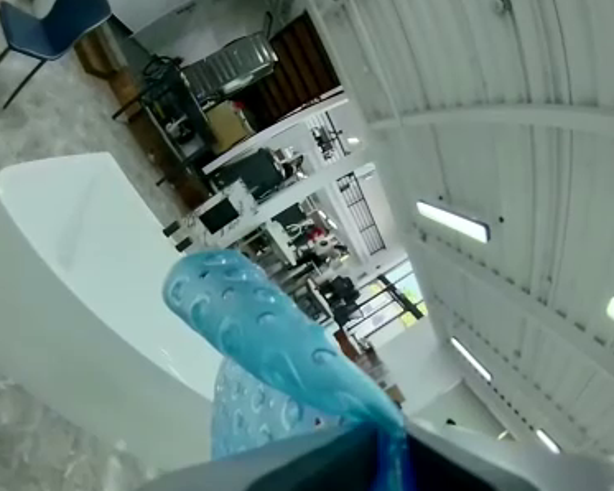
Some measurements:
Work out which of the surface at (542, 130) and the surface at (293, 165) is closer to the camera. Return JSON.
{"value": "surface at (542, 130)"}

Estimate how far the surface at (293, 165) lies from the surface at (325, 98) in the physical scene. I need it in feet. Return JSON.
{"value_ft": 4}

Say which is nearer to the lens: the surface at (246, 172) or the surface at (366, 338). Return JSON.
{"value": "surface at (246, 172)"}

